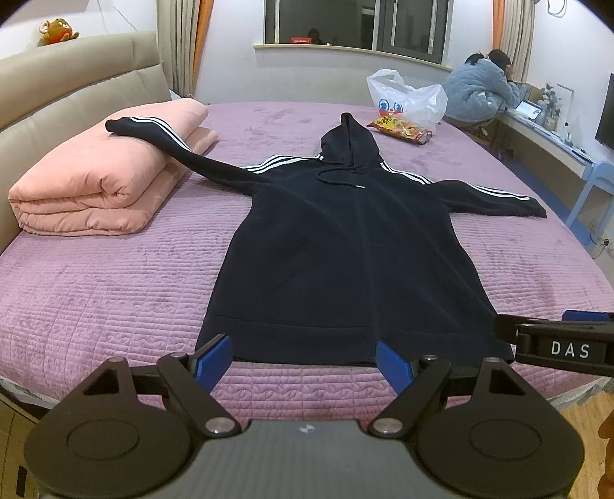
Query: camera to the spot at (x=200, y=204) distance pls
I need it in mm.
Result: 648
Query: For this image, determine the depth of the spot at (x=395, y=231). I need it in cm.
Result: 57.7
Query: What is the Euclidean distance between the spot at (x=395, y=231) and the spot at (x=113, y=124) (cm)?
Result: 77.1
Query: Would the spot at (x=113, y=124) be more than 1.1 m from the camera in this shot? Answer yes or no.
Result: No
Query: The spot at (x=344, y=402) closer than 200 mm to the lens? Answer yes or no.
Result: No
